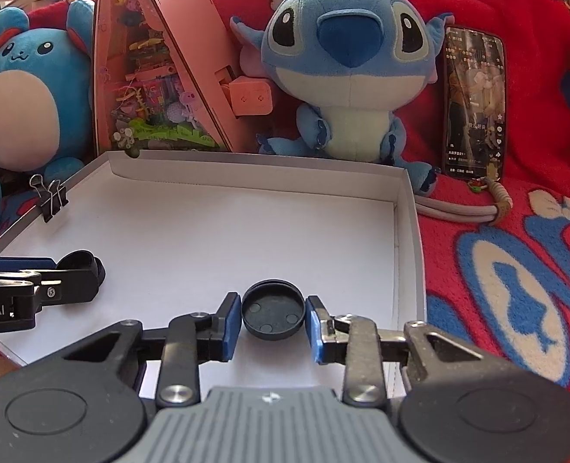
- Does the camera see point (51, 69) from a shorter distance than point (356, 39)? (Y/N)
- N
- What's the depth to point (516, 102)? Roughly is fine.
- 266 millimetres
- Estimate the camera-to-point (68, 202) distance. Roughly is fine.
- 259 millimetres
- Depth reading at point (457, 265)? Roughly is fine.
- 200 millimetres
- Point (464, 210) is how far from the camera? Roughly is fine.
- 229 millimetres
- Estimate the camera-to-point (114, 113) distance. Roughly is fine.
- 291 millimetres
